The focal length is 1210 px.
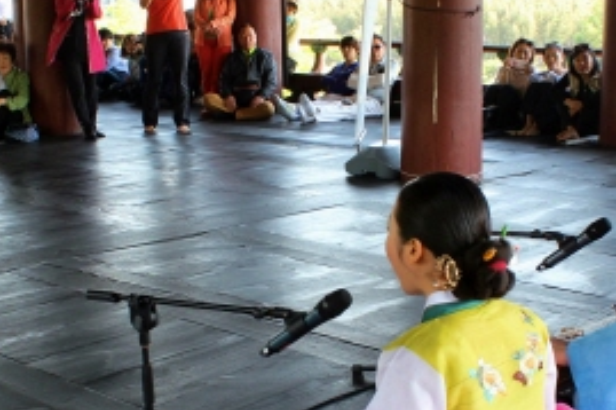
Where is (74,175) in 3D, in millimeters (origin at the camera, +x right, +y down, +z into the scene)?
(-1475, -186, 7666)

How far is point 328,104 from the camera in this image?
39.8 ft

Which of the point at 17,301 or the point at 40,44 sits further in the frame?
the point at 40,44

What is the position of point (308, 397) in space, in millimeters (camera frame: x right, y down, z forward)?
(0, 551, 3440)

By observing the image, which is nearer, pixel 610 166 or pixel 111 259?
pixel 111 259

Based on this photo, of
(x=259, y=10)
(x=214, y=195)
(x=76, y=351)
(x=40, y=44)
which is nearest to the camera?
(x=76, y=351)

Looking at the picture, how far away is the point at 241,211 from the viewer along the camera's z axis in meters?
6.34

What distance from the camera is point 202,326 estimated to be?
4167mm

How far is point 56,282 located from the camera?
485cm

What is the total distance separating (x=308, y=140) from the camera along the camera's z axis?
31.2ft

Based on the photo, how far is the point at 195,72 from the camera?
12425mm

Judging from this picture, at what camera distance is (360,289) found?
183 inches

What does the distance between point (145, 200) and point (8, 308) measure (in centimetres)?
228

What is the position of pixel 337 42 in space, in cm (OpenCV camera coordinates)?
(33, -180, 1346)

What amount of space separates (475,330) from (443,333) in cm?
5

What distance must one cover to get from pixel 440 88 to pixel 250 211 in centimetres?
161

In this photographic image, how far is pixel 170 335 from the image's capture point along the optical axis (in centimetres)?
407

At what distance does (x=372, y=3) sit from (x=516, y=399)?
17.8ft

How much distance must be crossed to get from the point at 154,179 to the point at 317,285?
9.55 feet

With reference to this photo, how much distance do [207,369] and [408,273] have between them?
188 centimetres

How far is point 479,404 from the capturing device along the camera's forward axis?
190cm

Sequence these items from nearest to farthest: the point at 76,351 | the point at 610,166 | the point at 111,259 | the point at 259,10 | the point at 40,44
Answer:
the point at 76,351 < the point at 111,259 < the point at 610,166 < the point at 40,44 < the point at 259,10

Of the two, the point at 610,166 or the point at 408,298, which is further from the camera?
the point at 610,166
